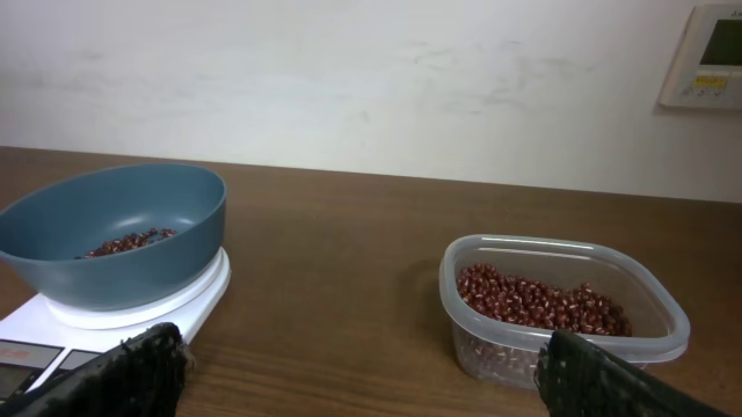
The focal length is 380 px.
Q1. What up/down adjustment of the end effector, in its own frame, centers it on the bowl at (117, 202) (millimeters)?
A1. 79 down

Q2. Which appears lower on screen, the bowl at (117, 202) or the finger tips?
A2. the finger tips

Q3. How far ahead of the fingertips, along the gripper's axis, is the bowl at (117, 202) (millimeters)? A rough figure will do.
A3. 270

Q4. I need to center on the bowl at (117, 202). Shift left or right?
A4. left

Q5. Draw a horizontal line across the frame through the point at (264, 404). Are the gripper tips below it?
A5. no

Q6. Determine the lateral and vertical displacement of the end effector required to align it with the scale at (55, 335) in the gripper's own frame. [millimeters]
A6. 244 left, 139 down

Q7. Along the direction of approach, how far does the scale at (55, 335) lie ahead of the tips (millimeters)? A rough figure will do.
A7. 148

